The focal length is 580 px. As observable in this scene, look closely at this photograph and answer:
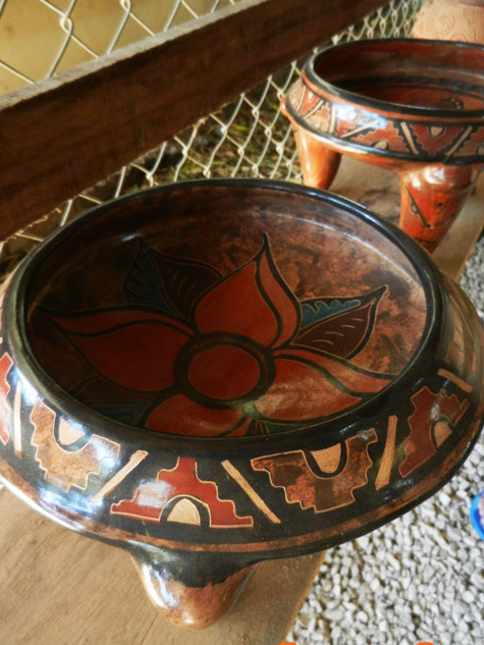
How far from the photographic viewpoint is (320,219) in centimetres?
57

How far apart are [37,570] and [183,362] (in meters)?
0.27

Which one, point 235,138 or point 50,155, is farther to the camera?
point 235,138

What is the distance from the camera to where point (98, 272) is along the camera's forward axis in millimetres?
538

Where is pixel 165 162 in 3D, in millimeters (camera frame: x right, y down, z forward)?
(-217, -455, 1665)

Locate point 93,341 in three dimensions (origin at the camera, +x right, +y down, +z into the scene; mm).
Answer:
(-132, 17, 518)

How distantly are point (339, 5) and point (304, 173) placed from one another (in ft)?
1.14

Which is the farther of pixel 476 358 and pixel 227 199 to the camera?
pixel 227 199

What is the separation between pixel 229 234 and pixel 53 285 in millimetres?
192

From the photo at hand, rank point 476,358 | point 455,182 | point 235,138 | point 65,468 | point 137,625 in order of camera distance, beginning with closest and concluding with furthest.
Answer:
point 65,468 < point 476,358 < point 137,625 < point 455,182 < point 235,138

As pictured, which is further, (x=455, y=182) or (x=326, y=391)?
(x=455, y=182)

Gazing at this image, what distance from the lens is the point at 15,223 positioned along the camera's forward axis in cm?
61

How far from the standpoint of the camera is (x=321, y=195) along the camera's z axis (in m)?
0.54

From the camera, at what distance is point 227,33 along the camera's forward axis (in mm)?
825

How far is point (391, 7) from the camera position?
1982mm

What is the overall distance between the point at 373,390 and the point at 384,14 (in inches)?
89.9

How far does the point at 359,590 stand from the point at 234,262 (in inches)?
21.0

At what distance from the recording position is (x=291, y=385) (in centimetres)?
51

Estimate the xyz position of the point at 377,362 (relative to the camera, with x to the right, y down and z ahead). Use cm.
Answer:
(12, 3, 50)

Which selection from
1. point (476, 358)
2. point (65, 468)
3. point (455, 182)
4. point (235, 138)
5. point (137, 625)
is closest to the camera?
point (65, 468)

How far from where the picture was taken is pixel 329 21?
109cm

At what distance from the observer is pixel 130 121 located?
2.29 ft

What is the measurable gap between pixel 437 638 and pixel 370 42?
907mm
